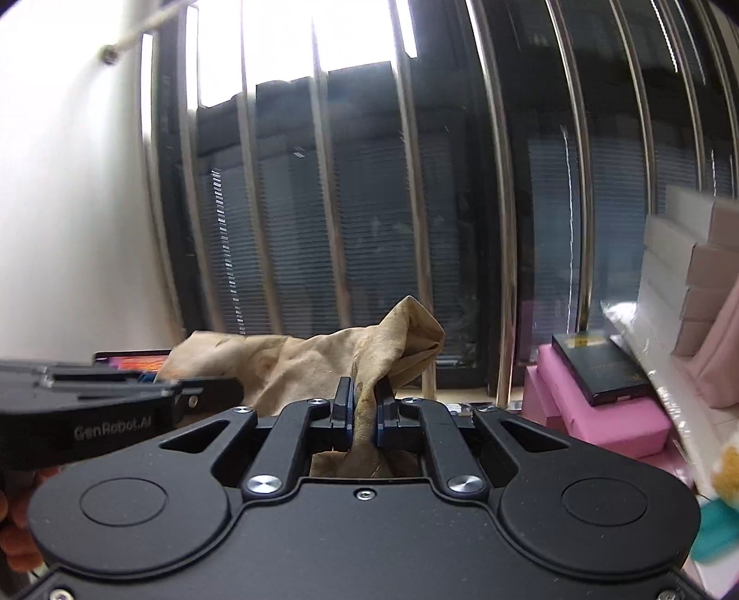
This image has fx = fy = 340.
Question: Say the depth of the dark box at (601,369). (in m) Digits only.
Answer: 0.344

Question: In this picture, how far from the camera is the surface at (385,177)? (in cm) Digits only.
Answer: 52.9

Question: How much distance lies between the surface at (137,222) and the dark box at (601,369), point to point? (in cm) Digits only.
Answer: 91.3

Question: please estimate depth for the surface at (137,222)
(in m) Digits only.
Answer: 0.654

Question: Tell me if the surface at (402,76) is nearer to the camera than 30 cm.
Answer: No

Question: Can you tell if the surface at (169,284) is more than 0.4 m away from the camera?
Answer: Yes

